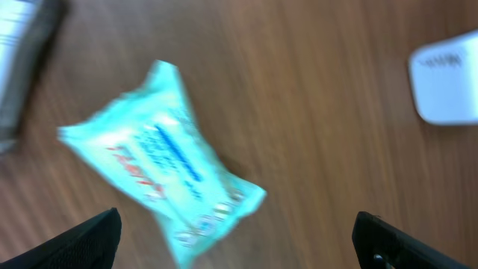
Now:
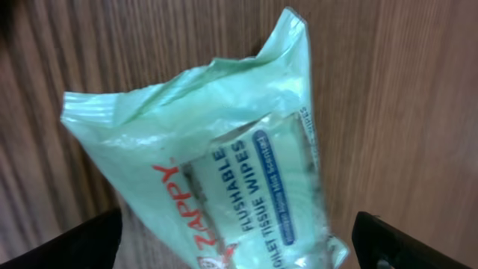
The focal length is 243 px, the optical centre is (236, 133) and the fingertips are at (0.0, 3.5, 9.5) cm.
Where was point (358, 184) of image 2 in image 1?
[266, 147]
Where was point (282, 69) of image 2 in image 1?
[163, 90]
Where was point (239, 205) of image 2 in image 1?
[156, 160]
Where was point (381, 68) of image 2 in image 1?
[247, 71]
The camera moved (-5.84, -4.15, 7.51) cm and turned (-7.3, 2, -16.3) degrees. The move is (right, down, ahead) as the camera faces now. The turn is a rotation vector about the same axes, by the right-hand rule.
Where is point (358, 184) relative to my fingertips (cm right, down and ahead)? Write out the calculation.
Same point in image 1: (266, 147)
Lens distortion: small
With the camera's turn undone = (266, 147) rotated by (7.3, -2, 16.3) degrees = (257, 123)
Shift in x = 257 − 358 = -101 px
Pixels from centre = 257 − 236 = 21 px
Depth = (focal length × move right − pixels from centre × move ahead) ÷ shift = (243 × (-5.84) − 21 × 7.51) ÷ (-101) = (-1419.12 − 157.71) ÷ (-101) = -1576.83 ÷ (-101) = 15.6 cm
Right of the camera = (x − centre x) × depth ÷ focal length = (358 − 236) × 15.6 ÷ 243 = 7.8 cm
Down from the camera = (y − centre y) × depth ÷ focal length = (184 − 133) × 15.6 ÷ 243 = 3.3 cm
From the fingertips = (right, down, depth) − fingertips = (7.8, 3.3, 15.6) − (0.0, 3.5, 9.5) = (7.8, -0.2, 6.1) cm
Would the fingertips close on that exact spot? no
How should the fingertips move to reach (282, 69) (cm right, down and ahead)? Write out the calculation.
Same point in image 1: (163, 90)
Lens distortion: small
With the camera's turn undone = (163, 90) rotated by (7.3, -2, 16.3) degrees = (171, 36)
Shift in x = 171 − 282 = -111 px
Pixels from centre = 171 − 236 = -65 px
Depth = (focal length × move right − pixels from centre × move ahead) ÷ shift = (243 × (-5.84) − (-65) × 7.51) ÷ (-111) = (-1419.12 − (-488.15)) ÷ (-111) = -930.97 ÷ (-111) = 8.4 cm
Right of the camera = (x − centre x) × depth ÷ focal length = (282 − 236) × 8.4 ÷ 243 = 1.6 cm
Down from the camera = (y − centre y) × depth ÷ focal length = (69 − 133) × 8.4 ÷ 243 = -2.2 cm
From the fingertips = (right, down, depth) − fingertips = (1.6, -2.2, 8.4) − (0.0, 3.5, 9.5) = (1.6, -5.7, -1.1) cm
Would the fingertips close on that exact spot? no
